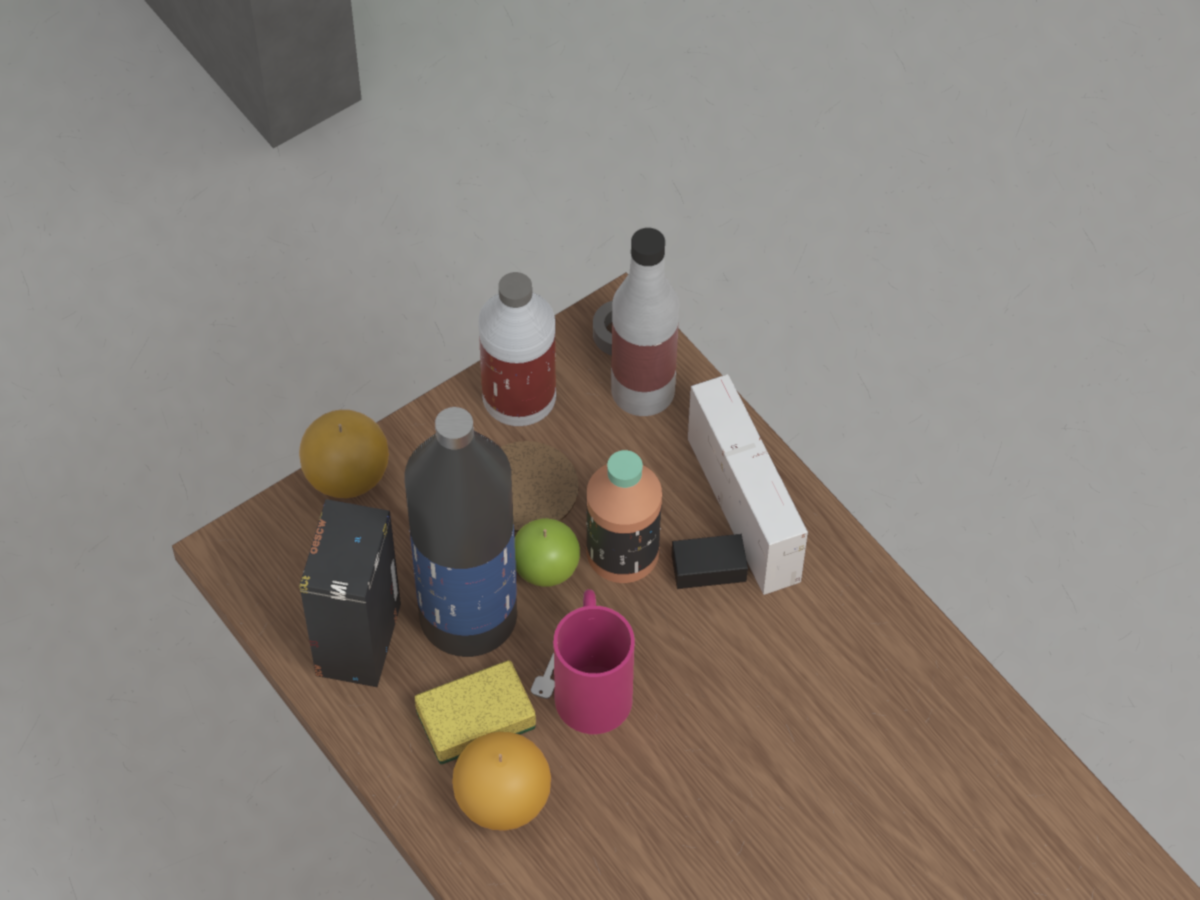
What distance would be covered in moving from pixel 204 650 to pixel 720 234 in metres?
0.901

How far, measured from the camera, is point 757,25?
3.766 meters

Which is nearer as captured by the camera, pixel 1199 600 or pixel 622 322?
pixel 622 322

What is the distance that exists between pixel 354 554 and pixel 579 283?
1347 mm

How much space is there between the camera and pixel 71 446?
133.00 inches

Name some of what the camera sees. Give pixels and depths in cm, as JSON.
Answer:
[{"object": "bottle", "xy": [462, 537], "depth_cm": 218.0}, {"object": "box", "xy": [351, 592], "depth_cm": 220.2}]

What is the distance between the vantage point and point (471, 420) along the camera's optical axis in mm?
2117

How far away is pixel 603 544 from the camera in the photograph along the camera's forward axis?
234.8cm

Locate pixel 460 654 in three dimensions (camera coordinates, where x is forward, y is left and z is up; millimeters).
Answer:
(2350, 123, -181)

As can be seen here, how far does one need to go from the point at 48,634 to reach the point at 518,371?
105.8cm

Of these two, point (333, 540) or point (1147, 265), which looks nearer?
point (333, 540)

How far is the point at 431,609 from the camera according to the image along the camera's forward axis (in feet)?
7.553

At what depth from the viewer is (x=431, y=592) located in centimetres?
227.5

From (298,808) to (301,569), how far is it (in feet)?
2.553

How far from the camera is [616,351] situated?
2.429 metres

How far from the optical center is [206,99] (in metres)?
3.687

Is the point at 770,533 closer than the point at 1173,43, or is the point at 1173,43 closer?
the point at 770,533

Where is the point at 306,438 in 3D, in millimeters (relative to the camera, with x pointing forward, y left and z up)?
(2403, 265, 10)
